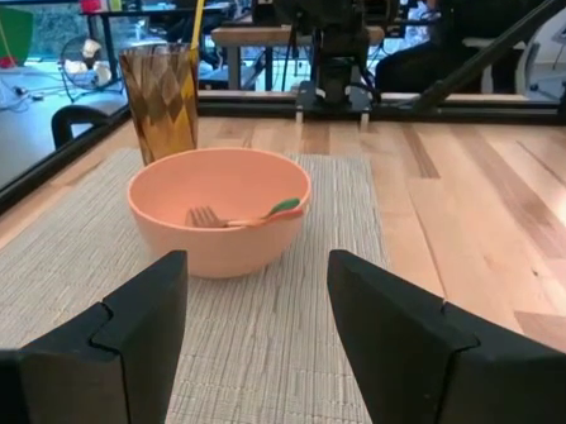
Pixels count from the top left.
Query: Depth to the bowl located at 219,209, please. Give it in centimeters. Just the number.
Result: 39.7
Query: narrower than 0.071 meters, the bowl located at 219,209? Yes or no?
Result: no
